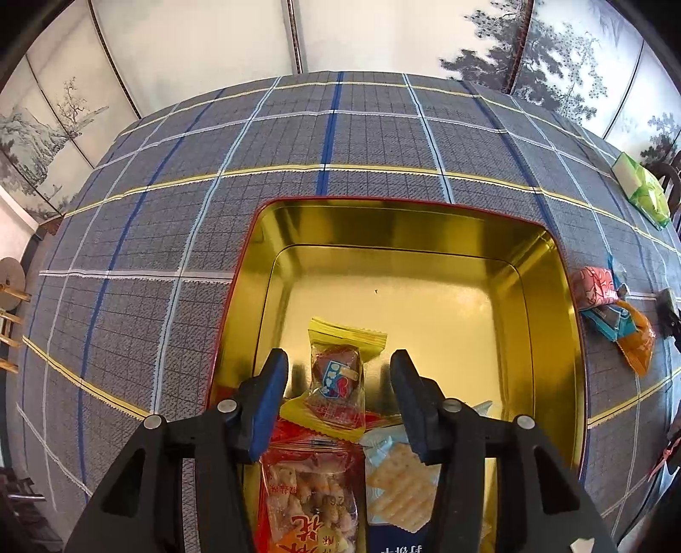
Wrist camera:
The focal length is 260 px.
Q1. Distance, the spot at pixel (251, 363) to the spot at pixel (378, 84) in mm?
A1. 389 millimetres

Q2. Say whether the spot at pixel (194, 301) sits closer to the lens than the spot at pixel (307, 470) does. Yes or no?
A2. no

Q3. What margin of depth does the spot at pixel (162, 166) have over the spot at pixel (251, 363) in mm?
A3. 102 millimetres

Q4. Please compute the straight-line distance between the spot at pixel (194, 301) and the spot at pixel (433, 466). (Unit: mm)
A4. 173 millimetres

Q5. between the spot at pixel (378, 84) and the spot at pixel (433, 466) which is further from camera
A5. the spot at pixel (378, 84)

Q6. Estimate the camera's range to the spot at pixel (299, 234). (Unit: mm)
A6. 157 millimetres

